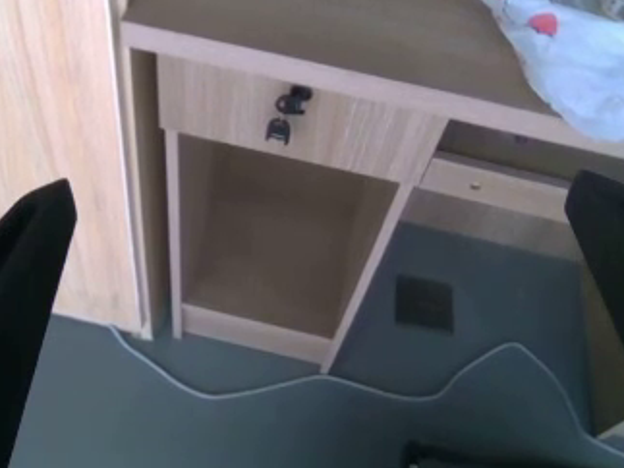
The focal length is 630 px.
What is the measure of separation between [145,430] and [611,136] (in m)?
0.828

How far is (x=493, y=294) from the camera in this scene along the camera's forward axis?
1.290 metres

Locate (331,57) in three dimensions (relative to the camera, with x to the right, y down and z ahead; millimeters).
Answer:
(17, -166, 589)

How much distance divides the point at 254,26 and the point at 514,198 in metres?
0.335

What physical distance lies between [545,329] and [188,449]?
0.723 m

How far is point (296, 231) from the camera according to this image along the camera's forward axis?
1171 millimetres

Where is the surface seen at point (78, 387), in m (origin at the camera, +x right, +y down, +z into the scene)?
(-0.407, 0.268, 1.056)

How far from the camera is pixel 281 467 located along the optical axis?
1.043 m

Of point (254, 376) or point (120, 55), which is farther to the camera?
point (254, 376)

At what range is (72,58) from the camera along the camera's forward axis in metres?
0.607

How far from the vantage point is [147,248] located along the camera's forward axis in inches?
34.58

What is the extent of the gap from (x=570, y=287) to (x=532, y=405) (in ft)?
0.943

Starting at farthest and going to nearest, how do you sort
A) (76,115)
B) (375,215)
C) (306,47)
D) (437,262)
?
(437,262) → (375,215) → (76,115) → (306,47)

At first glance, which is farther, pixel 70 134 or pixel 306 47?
pixel 70 134

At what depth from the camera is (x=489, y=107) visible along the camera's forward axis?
594 millimetres

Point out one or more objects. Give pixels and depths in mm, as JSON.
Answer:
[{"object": "bag", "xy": [607, 29], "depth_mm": 541}, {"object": "open nook", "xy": [279, 233], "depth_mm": 1162}]

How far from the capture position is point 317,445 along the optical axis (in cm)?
107.4

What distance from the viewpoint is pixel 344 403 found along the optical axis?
112.2cm
